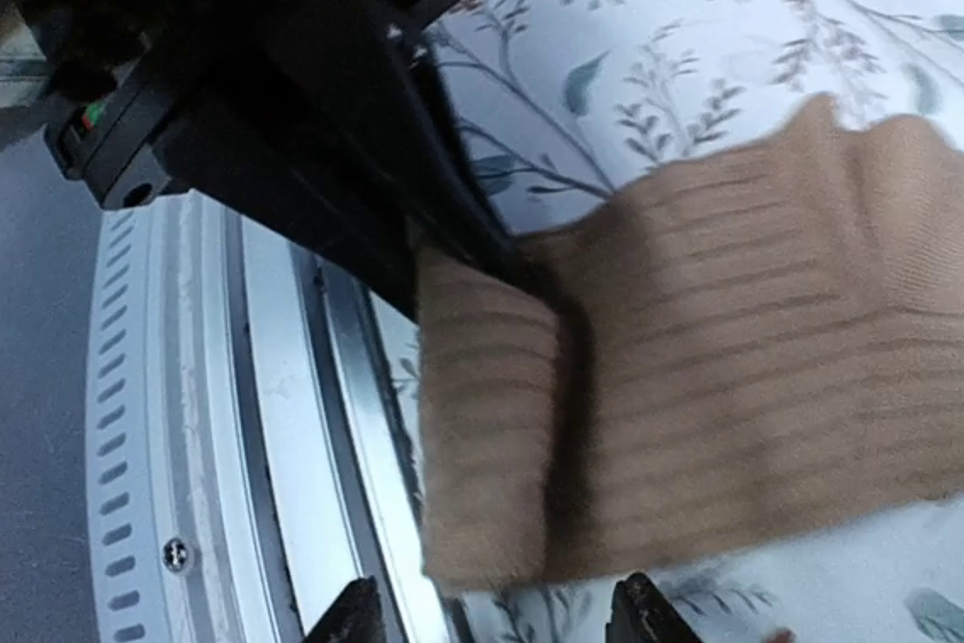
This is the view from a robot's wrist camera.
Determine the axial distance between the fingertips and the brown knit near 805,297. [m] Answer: 0.040 m
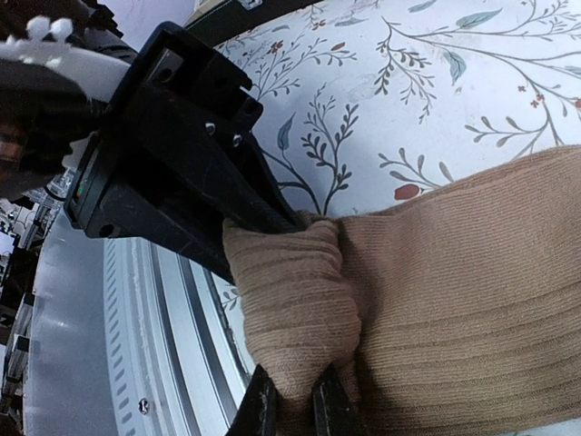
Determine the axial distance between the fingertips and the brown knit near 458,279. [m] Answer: 0.006 m
